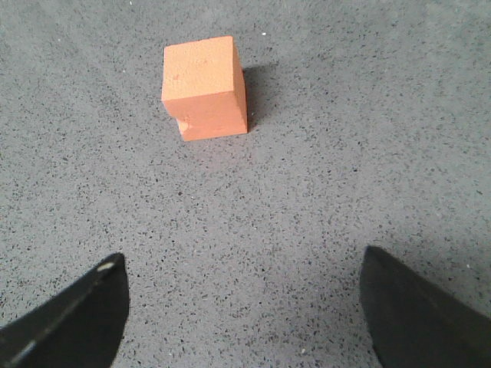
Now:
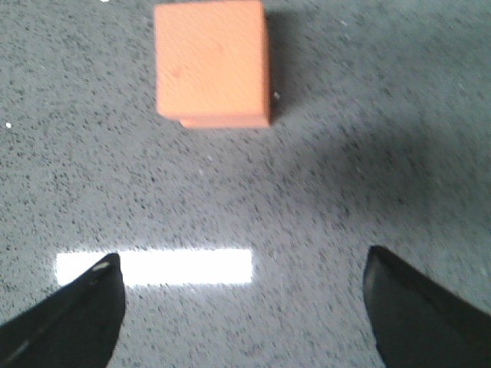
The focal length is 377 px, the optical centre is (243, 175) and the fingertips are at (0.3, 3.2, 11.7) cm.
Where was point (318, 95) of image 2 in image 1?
[283, 109]
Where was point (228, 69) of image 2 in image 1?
[210, 71]
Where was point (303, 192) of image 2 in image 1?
[276, 174]
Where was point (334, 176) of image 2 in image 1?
[300, 159]
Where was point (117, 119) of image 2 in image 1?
[133, 143]
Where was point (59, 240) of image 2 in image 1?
[73, 236]
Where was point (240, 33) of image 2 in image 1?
[218, 52]
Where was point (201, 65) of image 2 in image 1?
[192, 71]
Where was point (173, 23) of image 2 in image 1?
[175, 53]
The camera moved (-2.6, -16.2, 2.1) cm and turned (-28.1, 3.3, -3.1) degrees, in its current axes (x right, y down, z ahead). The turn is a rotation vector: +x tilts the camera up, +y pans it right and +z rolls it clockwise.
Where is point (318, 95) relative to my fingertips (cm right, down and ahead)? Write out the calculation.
Match in image 1: (283, 109)
Lens distortion: small
Corrected for the turn = (283, 109) rotated by (28.1, -3.3, 3.1) degrees = (278, -116)
Disparity in y = -116 − 95 = -211 px
Pixels from centre = -116 − 175 = -291 px
Depth = (focal length × move down − pixels from centre × move ahead) / disparity = (377 × (-16.2) − (-291) × 2.1) / (-211) = (-6107.4 − (-611.1)) / (-211) = -5496.3 / (-211) = 26.0 cm
Right of the camera = (x − centre x) × depth / focal length = (318 − 243) × 26.0 / 377 = 5.2 cm
Down from the camera = (y − centre y) × depth / focal length = (95 − 175) × 26.0 / 377 = -5.5 cm
Offset = (right, down, depth) − fingertips = (5.2, -5.5, 26.0) − (0.3, 3.2, 11.7) = (4.9, -8.7, 14.3) cm
Would the fingertips close on that exact spot? no
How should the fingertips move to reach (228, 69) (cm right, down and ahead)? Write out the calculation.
Match in image 1: (210, 71)
Lens distortion: small
Corrected for the turn = (210, 71) rotated by (28.1, -3.3, 3.1) degrees = (187, -188)
Disparity in y = -188 − 69 = -257 px
Pixels from centre = -188 − 175 = -363 px
Depth = (focal length × move down − pixels from centre × move ahead) / disparity = (377 × (-16.2) − (-363) × 2.1) / (-257) = (-6107.4 − (-762.3)) / (-257) = -5345.1 / (-257) = 20.8 cm
Right of the camera = (x − centre x) × depth / focal length = (228 − 243) × 20.8 / 377 = -0.8 cm
Down from the camera = (y − centre y) × depth / focal length = (69 − 175) × 20.8 / 377 = -5.8 cm
Offset = (right, down, depth) − fingertips = (-0.8, -5.8, 20.8) − (0.3, 3.2, 11.7) = (-1.1, -9.0, 9.1) cm
Would the fingertips close on that exact spot? no
